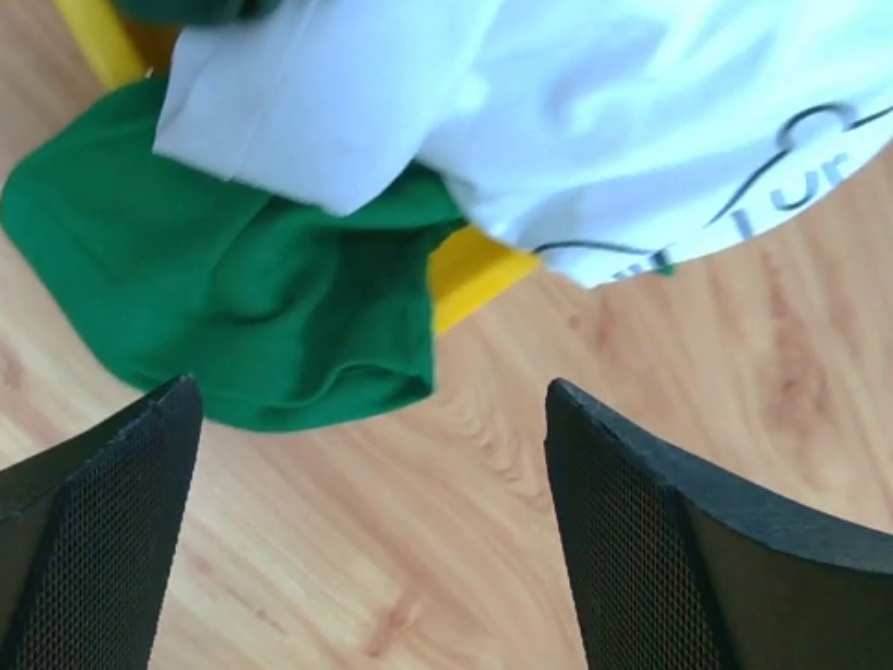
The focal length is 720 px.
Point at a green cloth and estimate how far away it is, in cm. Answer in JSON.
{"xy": [294, 308], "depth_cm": 22.0}
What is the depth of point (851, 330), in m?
0.45
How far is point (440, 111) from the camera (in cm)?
17.7
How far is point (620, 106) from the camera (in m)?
0.19
